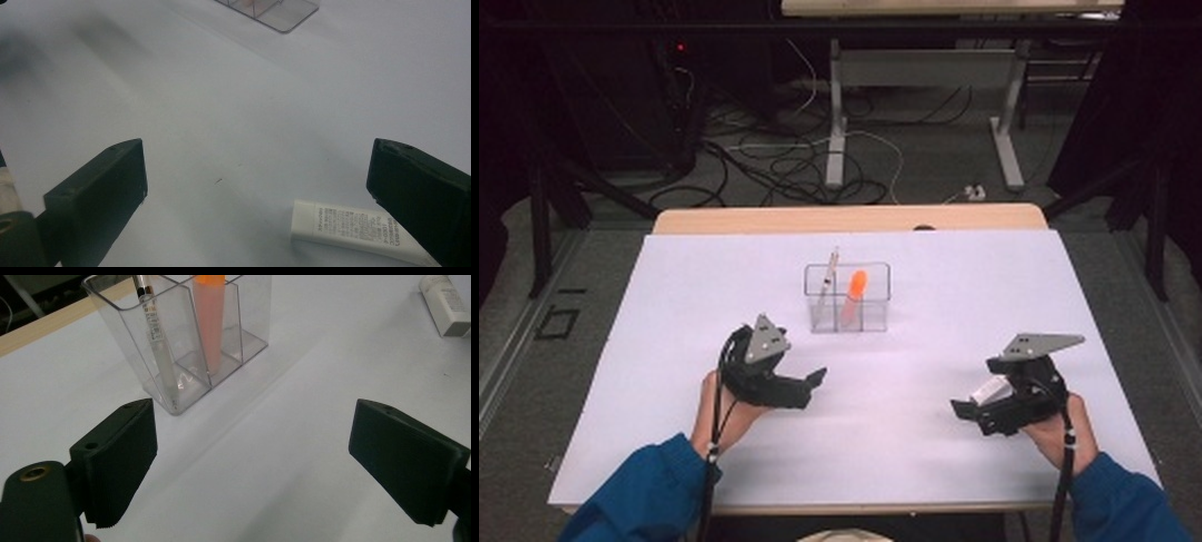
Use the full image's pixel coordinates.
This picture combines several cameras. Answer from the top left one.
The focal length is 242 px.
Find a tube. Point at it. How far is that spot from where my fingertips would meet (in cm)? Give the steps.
Where the fingertips would meet: at (254, 147), depth ≈ 11.2 cm
Tube: at (355, 230), depth ≈ 12.3 cm
Ahead = object depth − fingertip depth = 12.3 − 11.2 = 1.1 cm
Right of the fingertips ≈ 5.3 cm
Down from the fingertips ≈ 4.3 cm
Straight-line distance = √(ahead² + right² + down²) = √(1.1² + 5.3² + 4.3²) = 6.9 cm
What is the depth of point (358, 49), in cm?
21.7
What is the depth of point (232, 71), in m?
0.225
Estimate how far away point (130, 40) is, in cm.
27.4
